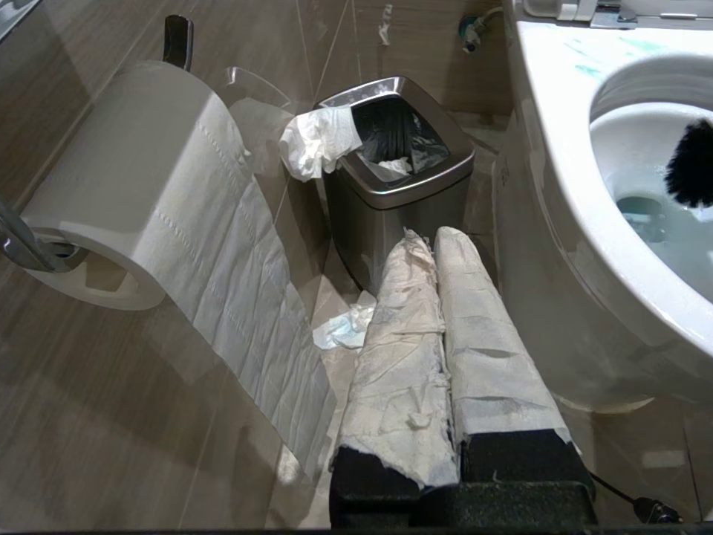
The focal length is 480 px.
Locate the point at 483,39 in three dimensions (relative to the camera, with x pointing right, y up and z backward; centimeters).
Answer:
(28.5, 51.0, -105.9)

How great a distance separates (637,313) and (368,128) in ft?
1.772

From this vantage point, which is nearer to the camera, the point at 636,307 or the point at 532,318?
the point at 636,307

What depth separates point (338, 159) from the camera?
0.682m

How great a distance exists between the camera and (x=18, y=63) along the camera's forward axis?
252 millimetres

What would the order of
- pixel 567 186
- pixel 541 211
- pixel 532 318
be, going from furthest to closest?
1. pixel 532 318
2. pixel 541 211
3. pixel 567 186

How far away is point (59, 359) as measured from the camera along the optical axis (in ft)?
0.949

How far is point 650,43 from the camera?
0.578 meters

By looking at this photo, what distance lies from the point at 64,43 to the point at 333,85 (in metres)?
0.671

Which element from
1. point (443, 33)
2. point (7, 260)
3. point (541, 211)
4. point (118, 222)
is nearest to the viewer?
point (118, 222)

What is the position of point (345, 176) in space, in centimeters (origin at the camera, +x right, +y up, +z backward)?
(-1.5, 12.8, -68.0)

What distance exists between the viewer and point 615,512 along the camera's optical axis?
681mm

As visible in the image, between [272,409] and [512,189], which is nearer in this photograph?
[272,409]

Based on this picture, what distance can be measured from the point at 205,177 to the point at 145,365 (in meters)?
0.196

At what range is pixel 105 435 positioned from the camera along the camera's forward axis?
1.106 ft

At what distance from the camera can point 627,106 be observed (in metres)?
0.616

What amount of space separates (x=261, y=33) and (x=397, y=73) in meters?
0.643

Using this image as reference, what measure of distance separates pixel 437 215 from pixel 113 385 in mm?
499

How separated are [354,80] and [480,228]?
1.413 feet

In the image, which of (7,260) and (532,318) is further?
(532,318)

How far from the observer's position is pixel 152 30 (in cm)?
35.1

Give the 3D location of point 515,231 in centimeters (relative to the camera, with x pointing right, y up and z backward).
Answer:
(27.5, 6.3, -81.9)

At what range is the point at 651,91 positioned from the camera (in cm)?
60.3
